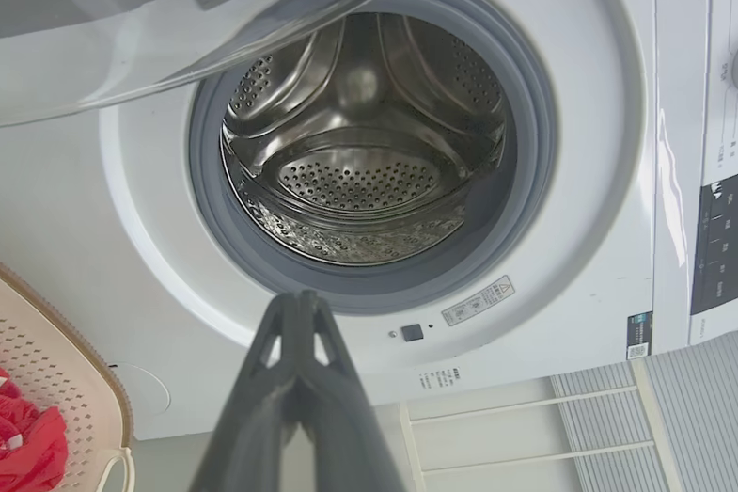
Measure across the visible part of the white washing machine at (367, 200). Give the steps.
Actual size ≈ 40.6 cm
Endpoints: (337, 36), (405, 398)
Apparent size = √((405 − 337)² + (398 − 36)²) = 368 px
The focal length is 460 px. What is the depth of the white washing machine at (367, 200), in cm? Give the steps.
Distance from the camera = focal length × actual size ÷ apparent size = 460 × 40.6 ÷ 368 = 50.8 cm
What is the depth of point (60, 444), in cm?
53.5
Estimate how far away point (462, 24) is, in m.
0.369
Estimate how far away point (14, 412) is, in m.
0.497
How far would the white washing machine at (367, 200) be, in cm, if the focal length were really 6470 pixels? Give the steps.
Distance from the camera = focal length × actual size ÷ apparent size = 6470 × 40.6 ÷ 368 = 713.8 cm
